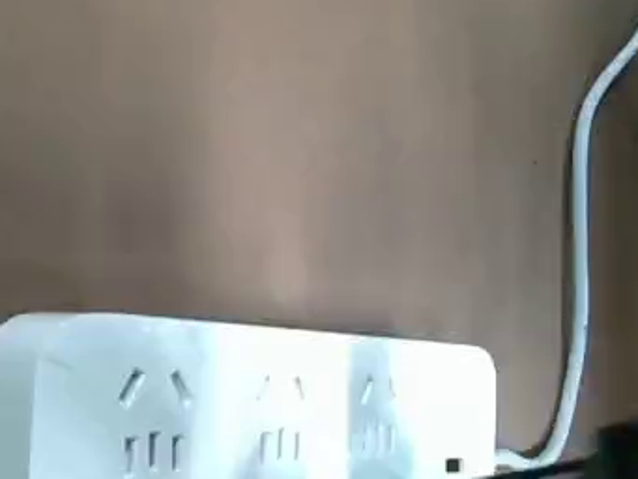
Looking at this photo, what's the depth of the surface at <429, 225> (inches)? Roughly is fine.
12in
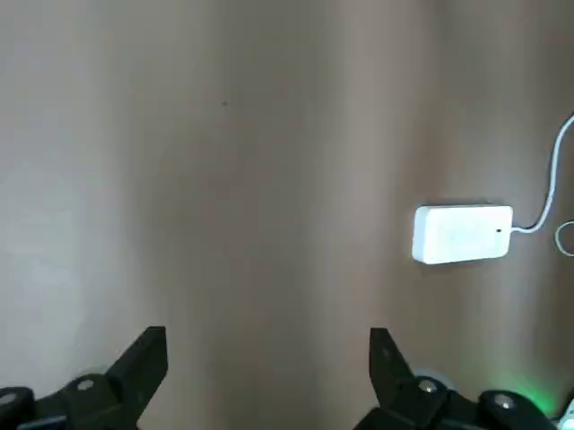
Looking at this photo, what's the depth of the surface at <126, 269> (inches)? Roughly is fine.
15in
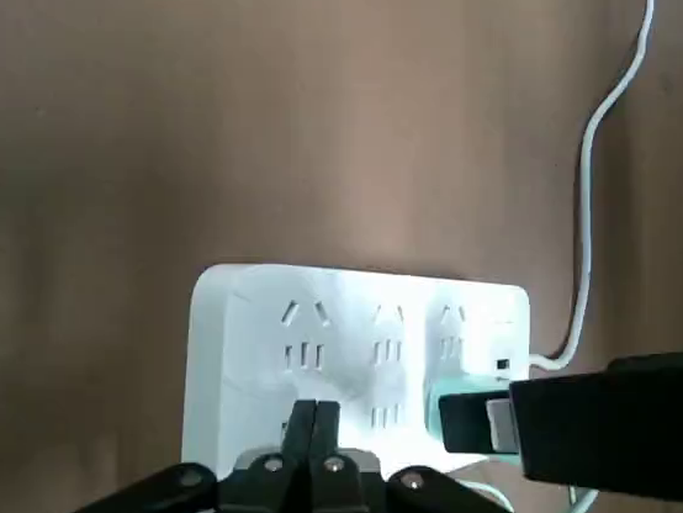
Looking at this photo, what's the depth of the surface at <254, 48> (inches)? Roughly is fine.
7in
